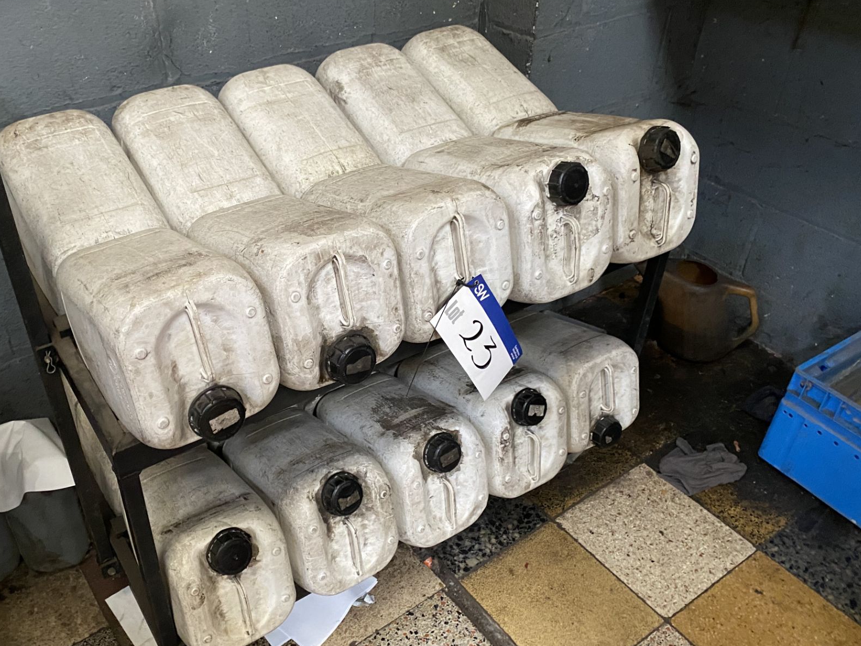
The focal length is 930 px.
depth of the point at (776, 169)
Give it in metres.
1.96 metres
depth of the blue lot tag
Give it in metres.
1.18 metres
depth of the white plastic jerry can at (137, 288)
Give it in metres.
1.00 metres
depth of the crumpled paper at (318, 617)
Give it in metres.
1.50 metres
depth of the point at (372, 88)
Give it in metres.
1.41 metres
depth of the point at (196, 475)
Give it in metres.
1.27 metres
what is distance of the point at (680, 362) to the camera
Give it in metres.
2.04 metres
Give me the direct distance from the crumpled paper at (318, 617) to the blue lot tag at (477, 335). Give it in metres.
0.59 metres
